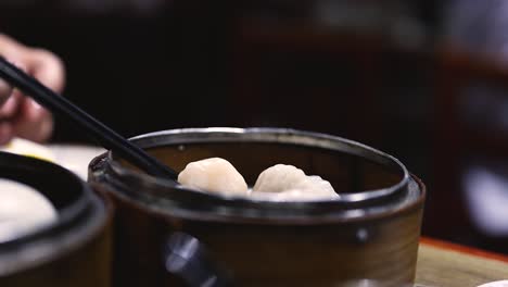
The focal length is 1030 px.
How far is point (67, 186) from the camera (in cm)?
52.7
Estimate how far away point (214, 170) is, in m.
0.562
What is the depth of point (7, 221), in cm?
51.1
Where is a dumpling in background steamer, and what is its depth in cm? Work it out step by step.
Position in the image: (291, 185)
Endpoints: (256, 181), (334, 190)
Size in pixels = √((334 - 256)² + (190 - 181)²) = 79 px
Physical size ≈ 4.3 cm
Depth = focal length · physical size / size in pixels = 1030 · 4.3 / 79 = 56.1 cm
